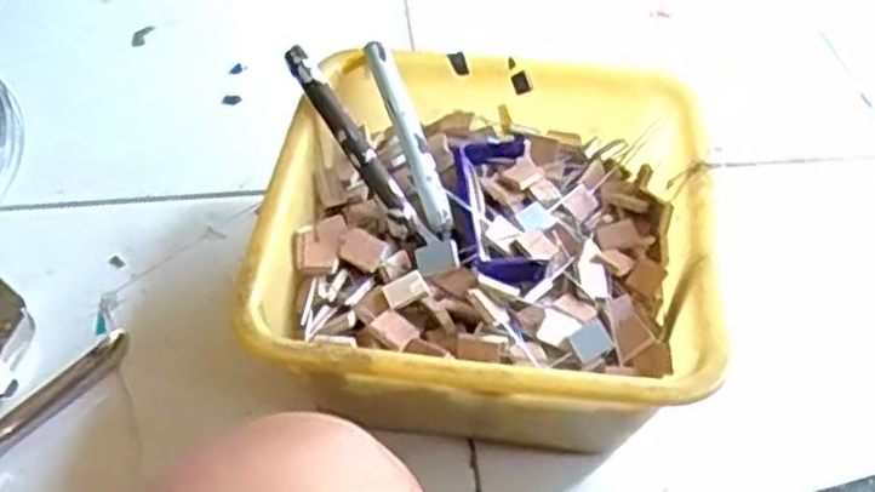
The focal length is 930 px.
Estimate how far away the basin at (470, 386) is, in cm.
61.0
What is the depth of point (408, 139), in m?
0.610
